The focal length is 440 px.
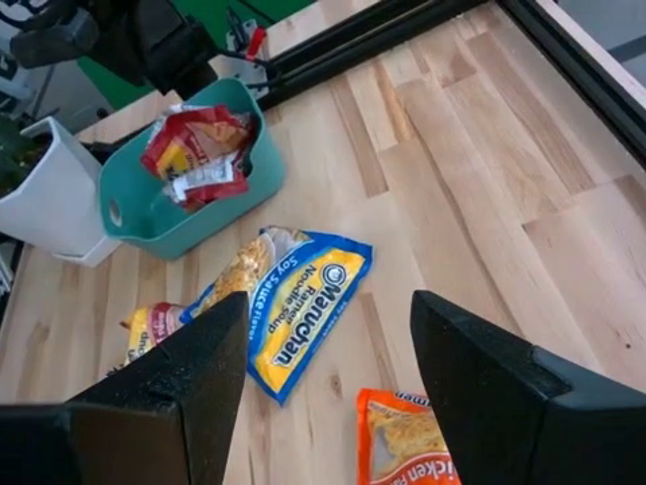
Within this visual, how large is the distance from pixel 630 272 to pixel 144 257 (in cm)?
47.6

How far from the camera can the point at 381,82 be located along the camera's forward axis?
1.675ft

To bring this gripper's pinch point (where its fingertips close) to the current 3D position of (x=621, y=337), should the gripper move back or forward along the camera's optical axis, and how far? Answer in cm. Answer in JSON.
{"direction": "forward", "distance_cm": 18.5}

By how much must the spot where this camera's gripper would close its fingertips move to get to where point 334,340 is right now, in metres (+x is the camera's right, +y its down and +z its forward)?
(0.005, 0.064, 0.261)

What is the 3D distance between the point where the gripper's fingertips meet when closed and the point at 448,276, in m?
0.27

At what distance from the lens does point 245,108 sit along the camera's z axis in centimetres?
49.3

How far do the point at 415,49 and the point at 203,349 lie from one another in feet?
1.71

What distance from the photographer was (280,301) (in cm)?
37.5

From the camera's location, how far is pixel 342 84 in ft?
1.76

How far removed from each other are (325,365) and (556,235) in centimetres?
20.8

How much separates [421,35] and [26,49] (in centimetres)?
41.4

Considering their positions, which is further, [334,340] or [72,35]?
[334,340]

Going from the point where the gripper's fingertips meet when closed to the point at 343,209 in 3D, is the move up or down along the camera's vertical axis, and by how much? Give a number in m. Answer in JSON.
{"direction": "up", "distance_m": 0.051}

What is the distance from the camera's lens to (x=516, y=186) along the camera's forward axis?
37.9cm

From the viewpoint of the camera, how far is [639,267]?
1.023ft

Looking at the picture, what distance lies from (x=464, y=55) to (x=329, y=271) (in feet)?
0.95

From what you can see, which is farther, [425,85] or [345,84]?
[345,84]

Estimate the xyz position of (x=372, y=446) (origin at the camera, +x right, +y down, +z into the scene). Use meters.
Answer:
(0.033, 0.138, 0.297)

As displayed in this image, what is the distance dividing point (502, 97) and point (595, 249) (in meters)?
0.18

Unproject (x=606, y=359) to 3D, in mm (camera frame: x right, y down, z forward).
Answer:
(183, 75, 292)

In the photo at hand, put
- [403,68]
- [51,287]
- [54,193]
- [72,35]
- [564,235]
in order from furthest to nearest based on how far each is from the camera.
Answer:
[51,287], [403,68], [54,193], [564,235], [72,35]

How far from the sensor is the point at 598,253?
326mm

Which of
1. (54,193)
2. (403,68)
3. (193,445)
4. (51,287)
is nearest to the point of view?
(193,445)

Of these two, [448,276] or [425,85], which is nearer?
[448,276]

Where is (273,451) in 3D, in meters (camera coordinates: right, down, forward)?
(-0.039, 0.165, 0.343)

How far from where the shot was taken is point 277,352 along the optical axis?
361mm

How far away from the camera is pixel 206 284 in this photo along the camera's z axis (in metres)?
0.46
